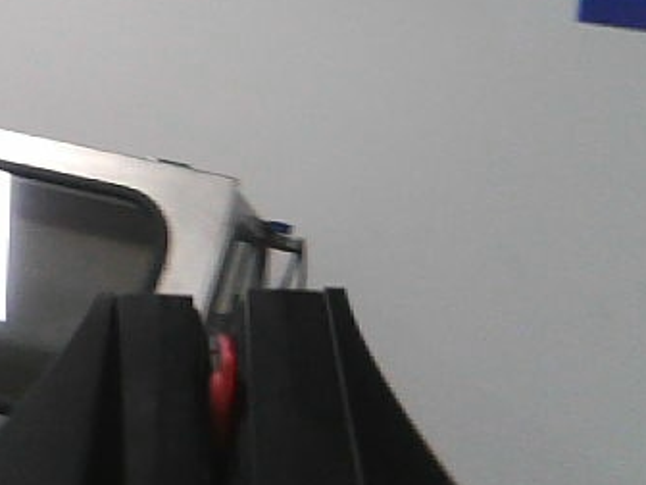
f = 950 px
Taking depth into account, the spot at pixel (45, 106) and the spot at pixel (70, 154) are sixty-one centimetres apart.
Of the spot at pixel (106, 124) and the spot at pixel (70, 154), the shallower in depth is the spot at pixel (70, 154).
distance from the spot at pixel (273, 470) to the spot at pixel (556, 385) is roughly one hundred thirty-six centimetres
The spot at pixel (556, 385) is at a depth of one hundred thirty-nine centimetres.
